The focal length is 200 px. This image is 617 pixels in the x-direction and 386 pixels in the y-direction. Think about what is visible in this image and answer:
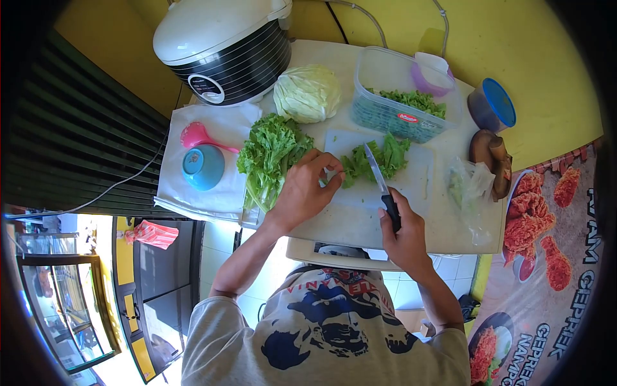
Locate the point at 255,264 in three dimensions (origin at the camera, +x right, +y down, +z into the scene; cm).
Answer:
(-8.8, 12.7, 31.1)

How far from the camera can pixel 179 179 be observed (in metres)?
0.395

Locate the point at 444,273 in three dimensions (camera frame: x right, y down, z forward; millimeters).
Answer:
(1175, 715, 1289)

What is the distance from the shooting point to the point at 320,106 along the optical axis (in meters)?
0.335

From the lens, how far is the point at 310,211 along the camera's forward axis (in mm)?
287

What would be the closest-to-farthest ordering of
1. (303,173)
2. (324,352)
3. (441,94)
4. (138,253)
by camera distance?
(324,352), (303,173), (441,94), (138,253)

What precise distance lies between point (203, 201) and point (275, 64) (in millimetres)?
318

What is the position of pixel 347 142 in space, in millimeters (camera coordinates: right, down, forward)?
(79, -96, 381)

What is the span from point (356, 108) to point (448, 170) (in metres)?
0.250

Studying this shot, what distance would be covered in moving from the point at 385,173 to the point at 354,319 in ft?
0.852

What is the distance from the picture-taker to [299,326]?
0.678 feet

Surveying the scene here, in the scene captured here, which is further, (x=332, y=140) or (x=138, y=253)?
(x=138, y=253)

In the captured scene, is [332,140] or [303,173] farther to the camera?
[332,140]

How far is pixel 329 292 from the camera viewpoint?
30.2 centimetres

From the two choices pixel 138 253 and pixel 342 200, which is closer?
pixel 342 200

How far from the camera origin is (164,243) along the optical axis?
85.1cm

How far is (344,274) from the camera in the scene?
0.381 meters

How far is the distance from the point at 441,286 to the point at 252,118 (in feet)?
1.636

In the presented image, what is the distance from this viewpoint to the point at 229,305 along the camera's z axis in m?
0.274

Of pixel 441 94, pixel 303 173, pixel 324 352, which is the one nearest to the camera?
pixel 324 352

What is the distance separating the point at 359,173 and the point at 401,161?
90 mm

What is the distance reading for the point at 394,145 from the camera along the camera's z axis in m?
0.359

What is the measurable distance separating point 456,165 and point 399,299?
1.329m
